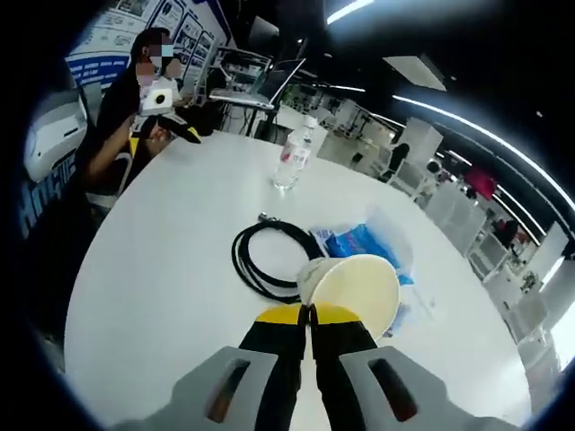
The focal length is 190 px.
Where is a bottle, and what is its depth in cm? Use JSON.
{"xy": [296, 152], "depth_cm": 37.5}
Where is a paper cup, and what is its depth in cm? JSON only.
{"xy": [360, 283], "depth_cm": 12.7}
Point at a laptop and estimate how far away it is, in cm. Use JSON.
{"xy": [262, 94], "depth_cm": 73.2}
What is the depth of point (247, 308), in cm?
19.4
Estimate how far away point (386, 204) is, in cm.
71.3
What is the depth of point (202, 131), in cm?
51.5
